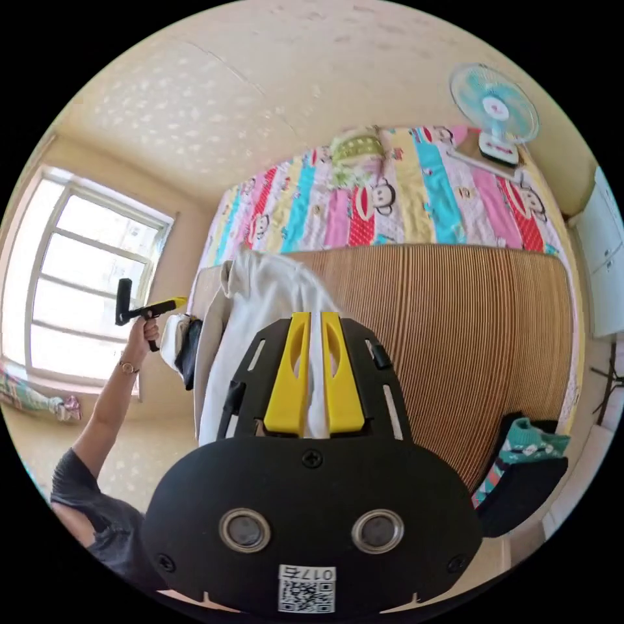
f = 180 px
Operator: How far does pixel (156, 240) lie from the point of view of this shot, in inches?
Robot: 58.7 inches
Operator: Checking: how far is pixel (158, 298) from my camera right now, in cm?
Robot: 145.0 centimeters
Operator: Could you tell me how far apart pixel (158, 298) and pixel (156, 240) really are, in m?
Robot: 0.692 meters
